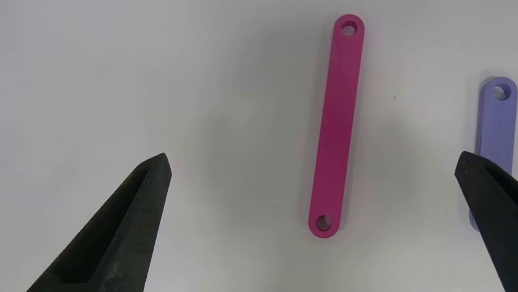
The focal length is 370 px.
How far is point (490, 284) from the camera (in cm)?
20.6
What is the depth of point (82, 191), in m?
0.227
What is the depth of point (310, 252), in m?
0.214
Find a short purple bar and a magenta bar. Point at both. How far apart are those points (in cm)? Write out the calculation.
Short purple bar: pixel (496, 120), depth ≈ 20.3 cm
Magenta bar: pixel (336, 125), depth ≈ 20.8 cm
Gap across the image ≈ 8.8 cm
Depth gap = 20.8 − 20.3 = 0.5 cm
Straight-line distance = √(gap across the image² + depth gap²) = √(8.8² + 0.5²) = 8.8 cm
